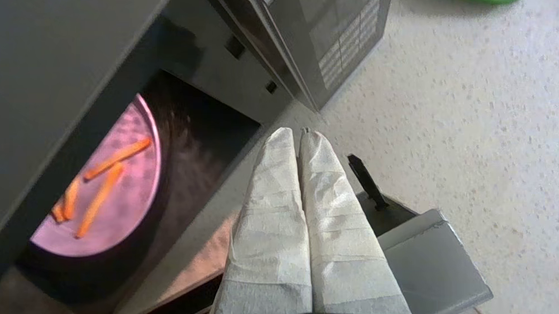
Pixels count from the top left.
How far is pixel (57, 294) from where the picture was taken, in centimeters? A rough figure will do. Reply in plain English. From where the picture was taken, pixel (57, 294) is about 43 centimeters away.
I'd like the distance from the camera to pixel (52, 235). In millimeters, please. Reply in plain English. In camera coordinates, pixel (52, 235) has a depth of 419 millimeters.
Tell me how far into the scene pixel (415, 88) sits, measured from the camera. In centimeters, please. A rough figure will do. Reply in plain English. Pixel (415, 88) lies at roughly 37 centimeters from the camera.
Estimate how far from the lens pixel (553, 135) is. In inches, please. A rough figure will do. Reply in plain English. The camera is separated from pixel (553, 135) by 14 inches.
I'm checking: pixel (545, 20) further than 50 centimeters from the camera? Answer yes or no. no
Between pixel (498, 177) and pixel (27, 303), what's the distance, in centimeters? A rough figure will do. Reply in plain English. The estimated distance from pixel (27, 303) to pixel (498, 177) is 56 centimeters.
